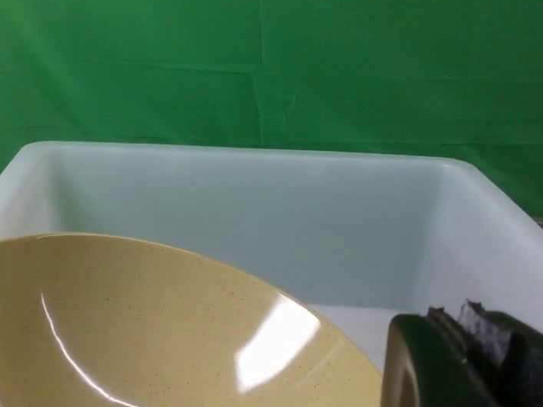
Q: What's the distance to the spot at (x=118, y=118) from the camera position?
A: 654 mm.
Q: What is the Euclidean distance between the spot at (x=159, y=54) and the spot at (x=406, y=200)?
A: 262 mm.
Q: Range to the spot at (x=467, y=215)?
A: 593 mm.
